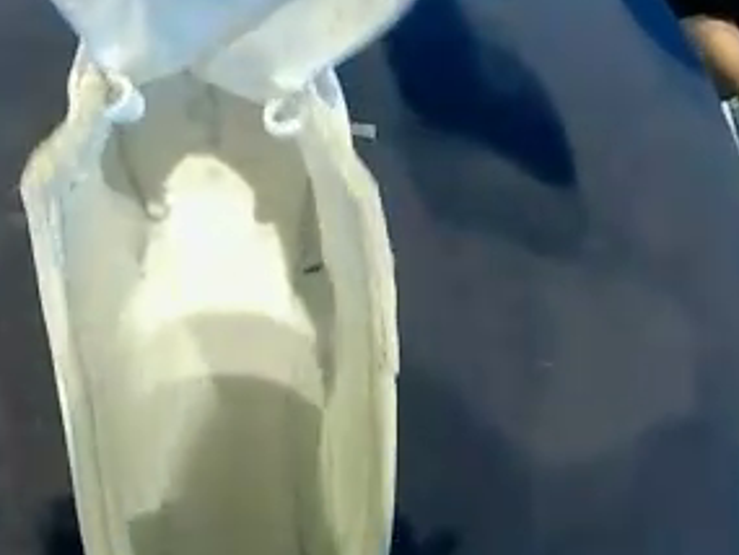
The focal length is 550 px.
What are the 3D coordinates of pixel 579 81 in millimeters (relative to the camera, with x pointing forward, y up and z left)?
(305, 121, -133)

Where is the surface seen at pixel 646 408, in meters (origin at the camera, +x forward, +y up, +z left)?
(0.244, -0.056, -0.142)

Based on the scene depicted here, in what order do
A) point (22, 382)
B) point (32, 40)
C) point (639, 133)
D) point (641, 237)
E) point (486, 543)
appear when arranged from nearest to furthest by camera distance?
point (22, 382), point (486, 543), point (32, 40), point (641, 237), point (639, 133)

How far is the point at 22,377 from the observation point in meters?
0.175

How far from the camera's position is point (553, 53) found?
12.10 inches

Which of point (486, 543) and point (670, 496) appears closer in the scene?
point (486, 543)

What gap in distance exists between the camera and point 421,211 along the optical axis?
241 millimetres

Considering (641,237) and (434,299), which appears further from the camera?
(641,237)

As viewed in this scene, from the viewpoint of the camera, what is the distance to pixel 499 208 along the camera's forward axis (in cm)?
25.3

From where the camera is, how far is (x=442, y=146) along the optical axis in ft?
0.841

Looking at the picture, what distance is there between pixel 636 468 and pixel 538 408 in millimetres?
67

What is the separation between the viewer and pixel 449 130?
0.261 m

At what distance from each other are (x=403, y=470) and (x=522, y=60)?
234 millimetres

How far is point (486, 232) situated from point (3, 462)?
22.4 cm

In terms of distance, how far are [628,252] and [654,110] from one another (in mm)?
124

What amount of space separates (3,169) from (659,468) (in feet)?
1.111

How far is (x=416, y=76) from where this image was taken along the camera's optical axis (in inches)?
10.58

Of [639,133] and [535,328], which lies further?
[639,133]

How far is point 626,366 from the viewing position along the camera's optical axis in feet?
0.812

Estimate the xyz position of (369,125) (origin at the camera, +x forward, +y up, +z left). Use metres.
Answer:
(0.250, 0.070, -0.002)

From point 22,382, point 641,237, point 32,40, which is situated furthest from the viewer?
point 641,237

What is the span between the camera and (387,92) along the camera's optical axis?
260 millimetres

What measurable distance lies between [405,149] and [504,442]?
13.5 cm
